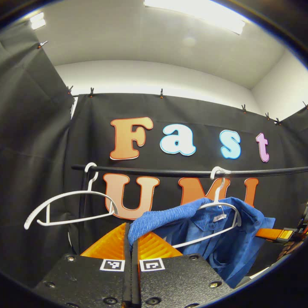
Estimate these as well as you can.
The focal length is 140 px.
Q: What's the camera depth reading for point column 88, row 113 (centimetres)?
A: 86.7 centimeters
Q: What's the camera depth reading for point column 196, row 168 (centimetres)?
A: 79.9 centimeters
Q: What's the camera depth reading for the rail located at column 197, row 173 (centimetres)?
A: 30.1 centimeters
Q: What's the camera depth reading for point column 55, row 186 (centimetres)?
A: 62.6 centimeters
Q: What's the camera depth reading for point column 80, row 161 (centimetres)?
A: 77.3 centimeters
